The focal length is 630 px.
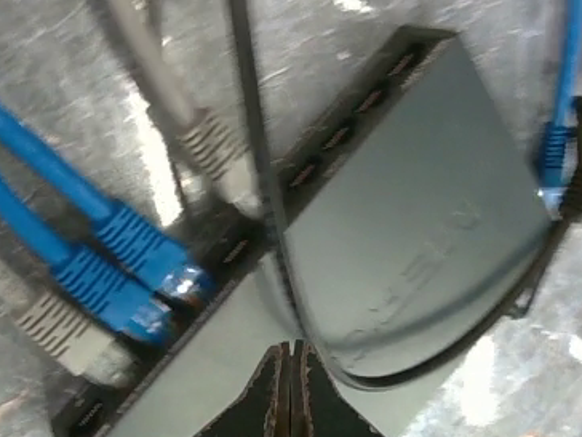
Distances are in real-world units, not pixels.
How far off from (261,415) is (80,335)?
7.4 cm

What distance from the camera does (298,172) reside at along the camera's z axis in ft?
0.608

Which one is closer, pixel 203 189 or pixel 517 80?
pixel 203 189

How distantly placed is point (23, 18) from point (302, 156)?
82 mm

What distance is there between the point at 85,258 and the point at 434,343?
0.121m

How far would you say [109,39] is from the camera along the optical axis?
15.3 cm

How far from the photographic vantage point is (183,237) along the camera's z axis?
0.586 ft

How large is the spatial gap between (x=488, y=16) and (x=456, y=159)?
0.180 ft

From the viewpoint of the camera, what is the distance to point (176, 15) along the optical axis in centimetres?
15.9

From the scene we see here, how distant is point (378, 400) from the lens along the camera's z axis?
0.666 ft

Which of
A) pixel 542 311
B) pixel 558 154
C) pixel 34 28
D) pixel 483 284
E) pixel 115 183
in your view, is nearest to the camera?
pixel 34 28

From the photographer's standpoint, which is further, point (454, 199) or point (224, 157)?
point (454, 199)

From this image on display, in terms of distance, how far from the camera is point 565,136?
0.238m

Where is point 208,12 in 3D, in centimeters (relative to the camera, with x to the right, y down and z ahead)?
(-2.1, -5.2, 16.3)

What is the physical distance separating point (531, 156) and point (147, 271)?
0.160m

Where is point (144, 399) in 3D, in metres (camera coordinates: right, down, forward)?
(-0.038, 0.047, 0.160)

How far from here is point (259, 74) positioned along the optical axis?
0.175 metres

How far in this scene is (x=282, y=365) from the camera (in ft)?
0.428

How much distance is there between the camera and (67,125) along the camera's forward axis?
154 millimetres

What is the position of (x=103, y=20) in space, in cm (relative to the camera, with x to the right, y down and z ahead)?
(-4.4, -4.6, 15.1)

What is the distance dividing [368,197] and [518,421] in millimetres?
196

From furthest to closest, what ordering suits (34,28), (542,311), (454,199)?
(542,311) → (454,199) → (34,28)

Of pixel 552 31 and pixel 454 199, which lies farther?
pixel 552 31
